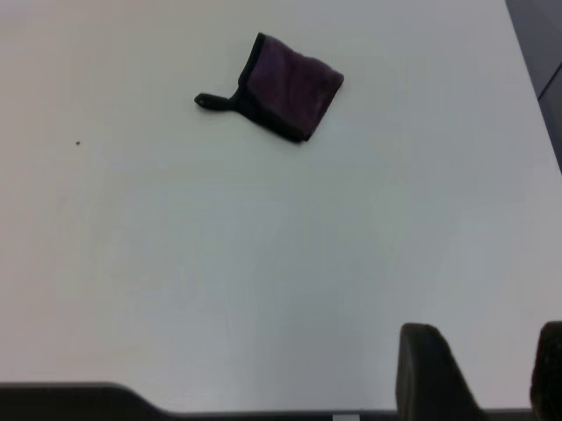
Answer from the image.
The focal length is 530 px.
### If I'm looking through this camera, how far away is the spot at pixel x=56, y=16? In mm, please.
654

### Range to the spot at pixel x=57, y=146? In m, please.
0.569

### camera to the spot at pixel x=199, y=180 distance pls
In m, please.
0.559

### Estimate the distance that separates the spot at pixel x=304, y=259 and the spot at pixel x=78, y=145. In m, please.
0.269

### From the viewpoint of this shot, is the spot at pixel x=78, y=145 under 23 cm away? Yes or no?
No

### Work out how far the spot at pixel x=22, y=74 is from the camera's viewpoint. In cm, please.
61.0

